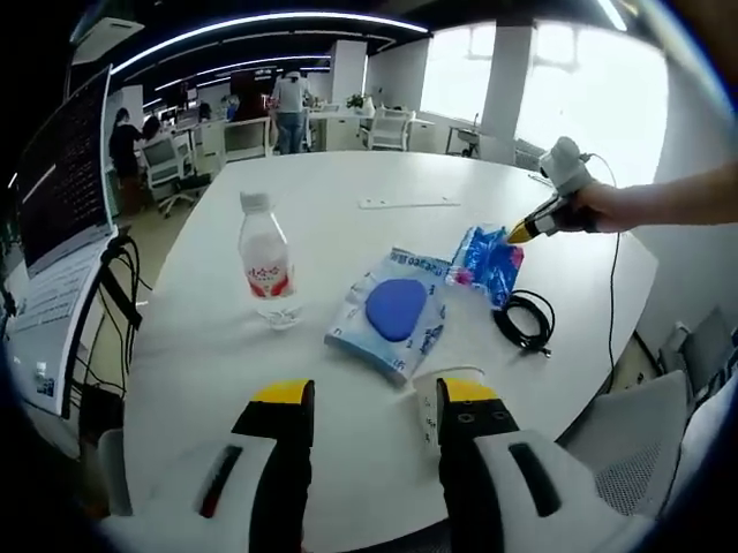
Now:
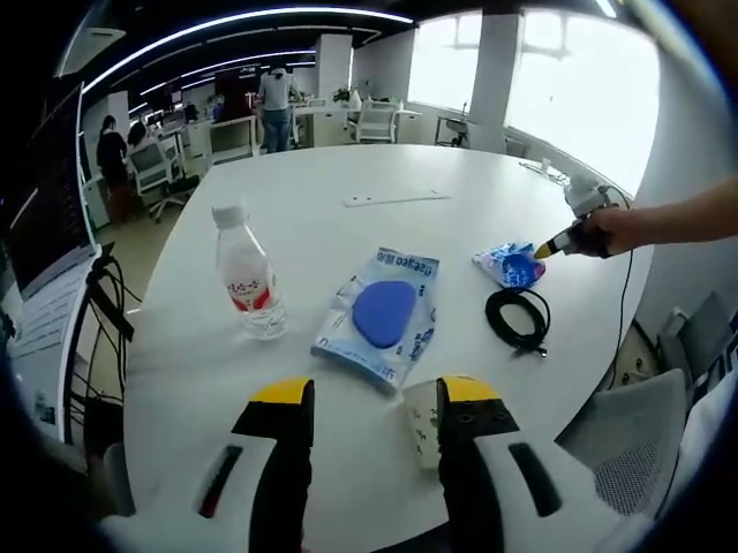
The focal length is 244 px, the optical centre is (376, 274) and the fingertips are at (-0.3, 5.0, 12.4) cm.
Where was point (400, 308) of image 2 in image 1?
[411, 304]
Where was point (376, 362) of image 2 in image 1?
[387, 354]
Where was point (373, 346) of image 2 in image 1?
[384, 339]
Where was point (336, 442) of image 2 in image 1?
[344, 432]
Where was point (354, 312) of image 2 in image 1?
[367, 307]
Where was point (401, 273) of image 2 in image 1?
[413, 272]
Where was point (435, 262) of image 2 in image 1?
[445, 263]
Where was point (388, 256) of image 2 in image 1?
[400, 256]
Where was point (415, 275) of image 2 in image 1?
[426, 275]
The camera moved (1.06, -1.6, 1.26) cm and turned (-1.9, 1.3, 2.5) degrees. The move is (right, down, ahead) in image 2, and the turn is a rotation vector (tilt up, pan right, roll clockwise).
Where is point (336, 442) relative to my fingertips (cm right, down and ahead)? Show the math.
Same point in image 1: (344, 432)
Lens distortion: too large to triangulate
Estimated depth ≈ 19.3 cm
Right of the camera ≈ -3.9 cm
Down from the camera ≈ 16.3 cm
Offset = (right, down, depth) - fingertips = (-3.9, 16.3, 19.3) - (-0.3, 5.0, 12.4) = (-3.6, 11.3, 6.9) cm
Between the fingers? no
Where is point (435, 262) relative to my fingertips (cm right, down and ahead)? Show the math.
Same point in image 1: (445, 263)
Lens distortion: small
With the camera's turn undone = (445, 263) rotated by (1.9, -1.3, -2.5) degrees = (438, 252)
Disparity in y = 252 - 262 = -10 px
Pixels from centre = 252 - 274 = -22 px
Depth = (focal length * move down - pixels from centre * move ahead) / disparity = (244 * (-1.6) - (-22) * 1.26) / (-10) = (-390.4 - (-27.72)) / (-10) = -362.68 / (-10) = 36.3 cm
Right of the camera ≈ 8.9 cm
Down from the camera ≈ -1.9 cm
Offset = (right, down, depth) - fingertips = (8.9, -1.9, 36.3) - (-0.3, 5.0, 12.4) = (9.2, -6.9, 23.9) cm
Between the fingers? no
